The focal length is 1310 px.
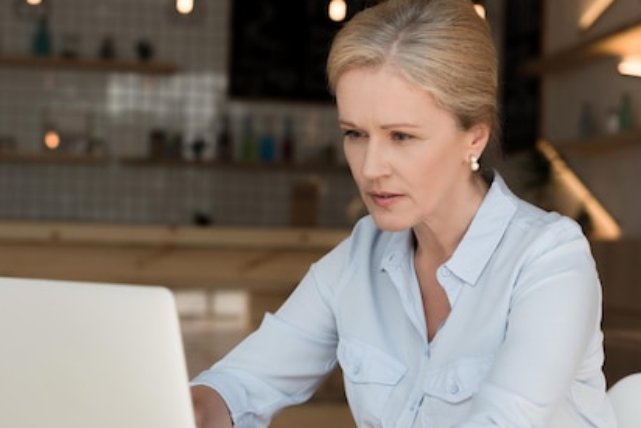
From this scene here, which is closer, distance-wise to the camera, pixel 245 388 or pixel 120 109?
pixel 245 388

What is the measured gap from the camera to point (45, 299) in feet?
3.67

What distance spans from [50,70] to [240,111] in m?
1.14

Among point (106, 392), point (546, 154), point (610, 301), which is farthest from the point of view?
point (546, 154)

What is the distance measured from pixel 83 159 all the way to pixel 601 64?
2908 mm

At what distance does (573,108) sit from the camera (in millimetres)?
6933

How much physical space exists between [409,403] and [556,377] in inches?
9.7

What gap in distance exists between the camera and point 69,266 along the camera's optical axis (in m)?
5.54

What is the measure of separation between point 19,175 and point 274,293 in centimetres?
288

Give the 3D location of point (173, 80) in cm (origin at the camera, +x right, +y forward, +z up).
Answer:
(-87, 778, 80)

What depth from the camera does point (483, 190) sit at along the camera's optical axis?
163cm

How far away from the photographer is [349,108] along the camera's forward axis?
58.0 inches

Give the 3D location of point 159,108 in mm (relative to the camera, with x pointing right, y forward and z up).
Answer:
(-959, 7779, 630)

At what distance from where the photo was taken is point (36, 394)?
1169 millimetres

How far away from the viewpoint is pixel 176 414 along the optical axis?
1.03m

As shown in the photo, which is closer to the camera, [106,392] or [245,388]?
[106,392]

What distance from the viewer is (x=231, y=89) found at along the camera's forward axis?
25.6ft

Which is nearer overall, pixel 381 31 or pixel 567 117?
pixel 381 31

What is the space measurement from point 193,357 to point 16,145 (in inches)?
185

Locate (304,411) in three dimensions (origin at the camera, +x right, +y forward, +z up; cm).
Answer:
(-6, 478, -72)

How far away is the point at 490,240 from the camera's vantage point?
5.08ft

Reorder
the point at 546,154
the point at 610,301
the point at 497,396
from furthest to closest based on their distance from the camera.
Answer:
the point at 546,154
the point at 610,301
the point at 497,396

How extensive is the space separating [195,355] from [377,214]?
1785 mm
